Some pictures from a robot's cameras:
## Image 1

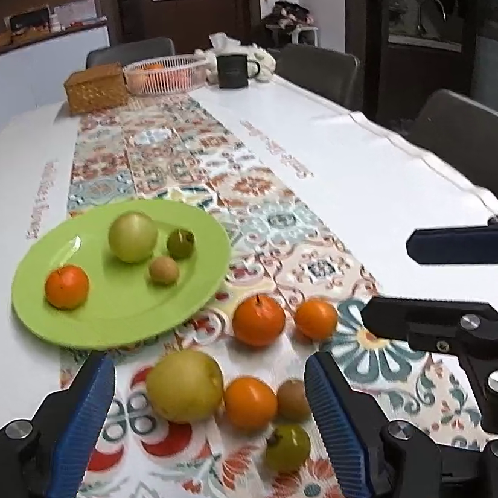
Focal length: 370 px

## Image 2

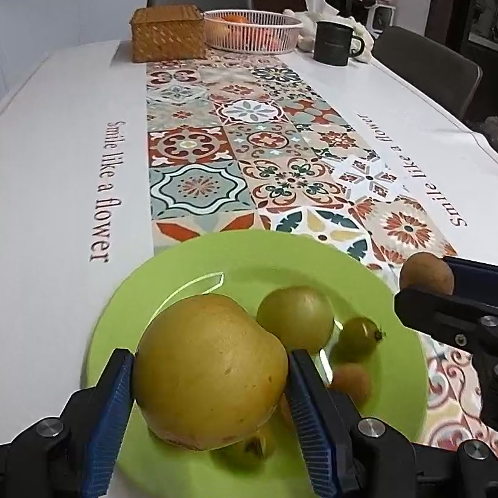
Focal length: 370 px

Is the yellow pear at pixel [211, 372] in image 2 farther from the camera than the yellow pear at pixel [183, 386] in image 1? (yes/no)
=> no
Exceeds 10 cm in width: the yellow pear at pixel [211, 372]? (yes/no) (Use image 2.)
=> no
